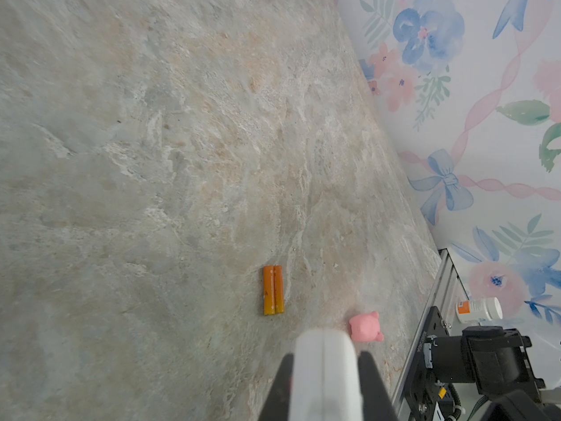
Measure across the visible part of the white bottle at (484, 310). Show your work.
Real size ≈ 8.8 cm
Endpoints: (456, 314), (500, 308)
Size in pixels = sqrt((500 - 456)^2 + (314 - 308)^2) = 44 px
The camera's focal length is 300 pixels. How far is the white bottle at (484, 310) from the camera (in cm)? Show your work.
Depth = focal length * real size / size in pixels = 300 * 8.8 / 44 = 60.0 cm
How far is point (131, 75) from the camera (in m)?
0.251
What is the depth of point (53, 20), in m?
0.218
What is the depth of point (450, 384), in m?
0.496
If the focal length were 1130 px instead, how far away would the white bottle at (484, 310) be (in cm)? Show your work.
Depth = focal length * real size / size in pixels = 1130 * 8.8 / 44 = 226.0 cm
